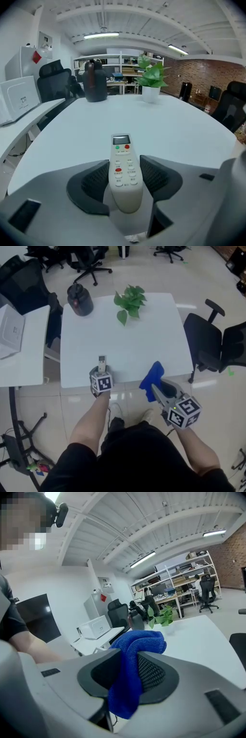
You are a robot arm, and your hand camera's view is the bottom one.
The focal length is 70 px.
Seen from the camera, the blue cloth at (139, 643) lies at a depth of 0.1 m.
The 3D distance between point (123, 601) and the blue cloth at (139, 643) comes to 2.8 m.
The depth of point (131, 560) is 2.8 m.
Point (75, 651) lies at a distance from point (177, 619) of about 2.9 m.
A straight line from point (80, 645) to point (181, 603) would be 3.7 m long.
